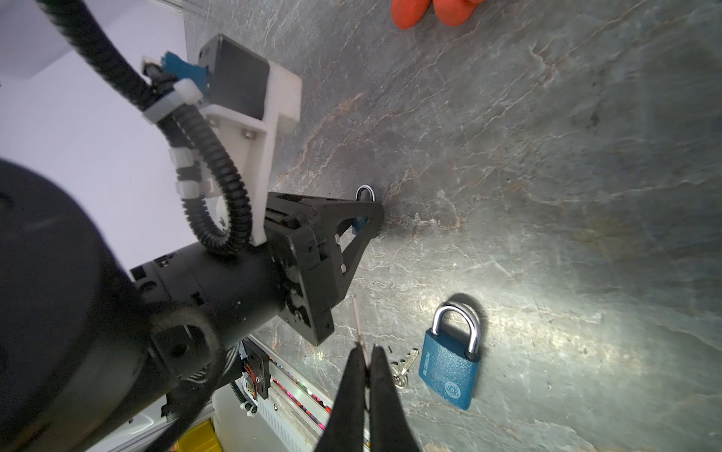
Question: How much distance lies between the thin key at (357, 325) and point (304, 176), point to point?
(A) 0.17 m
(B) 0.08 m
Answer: A

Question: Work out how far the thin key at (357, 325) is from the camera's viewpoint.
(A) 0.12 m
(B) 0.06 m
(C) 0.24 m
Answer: C

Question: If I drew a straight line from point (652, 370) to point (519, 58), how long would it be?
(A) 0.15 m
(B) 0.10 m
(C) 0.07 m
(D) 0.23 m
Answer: A

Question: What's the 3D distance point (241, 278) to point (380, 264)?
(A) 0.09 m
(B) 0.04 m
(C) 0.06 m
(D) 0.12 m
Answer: D

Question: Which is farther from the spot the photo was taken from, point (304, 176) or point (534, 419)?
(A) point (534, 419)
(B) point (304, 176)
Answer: B

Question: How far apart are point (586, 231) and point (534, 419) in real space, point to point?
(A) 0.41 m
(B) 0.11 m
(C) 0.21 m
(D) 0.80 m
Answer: B

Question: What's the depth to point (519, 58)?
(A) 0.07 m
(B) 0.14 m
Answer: B

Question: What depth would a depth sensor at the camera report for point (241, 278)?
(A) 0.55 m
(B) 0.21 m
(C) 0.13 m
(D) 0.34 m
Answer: C

